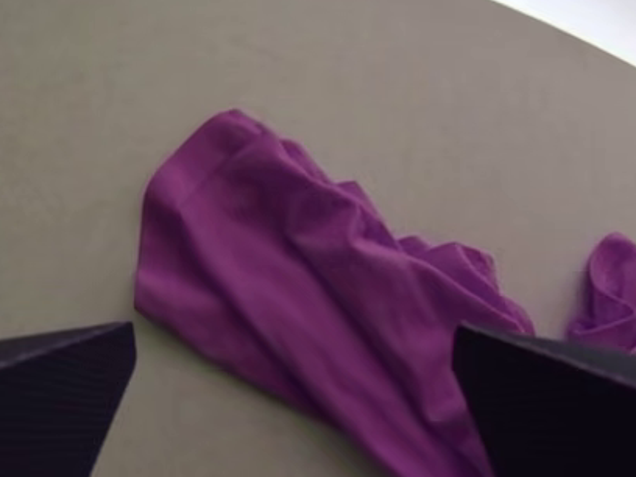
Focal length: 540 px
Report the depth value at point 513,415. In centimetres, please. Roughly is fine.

around 9 centimetres

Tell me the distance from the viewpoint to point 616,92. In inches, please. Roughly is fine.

around 19 inches

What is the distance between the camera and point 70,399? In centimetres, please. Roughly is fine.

around 8 centimetres

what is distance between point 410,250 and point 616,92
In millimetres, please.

around 319 millimetres

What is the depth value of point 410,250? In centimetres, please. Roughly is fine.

around 33 centimetres

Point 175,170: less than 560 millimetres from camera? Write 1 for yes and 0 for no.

1

